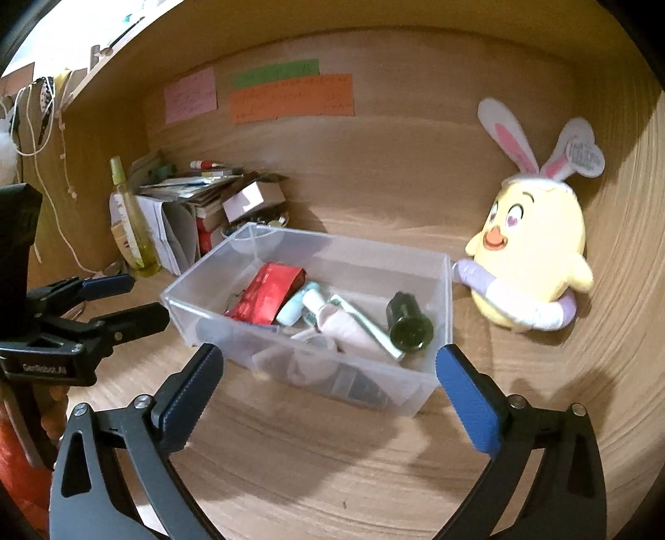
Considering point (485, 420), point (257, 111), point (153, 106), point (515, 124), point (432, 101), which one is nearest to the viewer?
point (485, 420)

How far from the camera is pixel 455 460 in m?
0.15

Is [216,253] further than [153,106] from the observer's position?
No

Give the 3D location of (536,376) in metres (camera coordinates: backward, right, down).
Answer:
(-0.197, 0.231, 0.112)

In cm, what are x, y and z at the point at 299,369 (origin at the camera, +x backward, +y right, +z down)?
(-19.8, -2.3, 7.7)

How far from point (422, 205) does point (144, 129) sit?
60.8cm

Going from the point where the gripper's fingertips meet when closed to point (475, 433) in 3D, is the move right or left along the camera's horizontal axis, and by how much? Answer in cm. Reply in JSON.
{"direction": "right", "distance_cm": 5.0}

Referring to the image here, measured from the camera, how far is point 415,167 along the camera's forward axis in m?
0.32

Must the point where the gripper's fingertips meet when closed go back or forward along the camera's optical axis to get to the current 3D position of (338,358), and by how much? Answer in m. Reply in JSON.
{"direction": "forward", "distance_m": 0.036}

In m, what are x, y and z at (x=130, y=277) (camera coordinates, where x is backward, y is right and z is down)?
(-0.194, -0.191, 0.002)

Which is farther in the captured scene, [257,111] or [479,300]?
[257,111]

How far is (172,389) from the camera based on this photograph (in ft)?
0.23

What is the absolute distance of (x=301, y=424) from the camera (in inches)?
7.57

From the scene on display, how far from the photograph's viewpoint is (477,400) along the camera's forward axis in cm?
7.0

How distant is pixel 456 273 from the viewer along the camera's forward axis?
0.27 metres

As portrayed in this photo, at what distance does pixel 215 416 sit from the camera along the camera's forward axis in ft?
0.64

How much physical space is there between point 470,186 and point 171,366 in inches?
17.58

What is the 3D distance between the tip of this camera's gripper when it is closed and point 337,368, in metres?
0.05

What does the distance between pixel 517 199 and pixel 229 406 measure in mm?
353

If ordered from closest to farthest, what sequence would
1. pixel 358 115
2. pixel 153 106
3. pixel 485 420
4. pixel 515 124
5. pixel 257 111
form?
pixel 485 420 < pixel 515 124 < pixel 358 115 < pixel 257 111 < pixel 153 106

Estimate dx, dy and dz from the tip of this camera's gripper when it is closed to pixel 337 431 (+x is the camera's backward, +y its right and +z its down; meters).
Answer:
(-0.057, 0.007, 0.094)

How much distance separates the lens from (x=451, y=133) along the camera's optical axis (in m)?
0.28

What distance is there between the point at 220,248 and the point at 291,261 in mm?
99

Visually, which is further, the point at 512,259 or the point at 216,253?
the point at 216,253

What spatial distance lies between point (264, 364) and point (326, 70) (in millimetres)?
377

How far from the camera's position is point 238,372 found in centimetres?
23.7

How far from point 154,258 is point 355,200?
1.205 feet
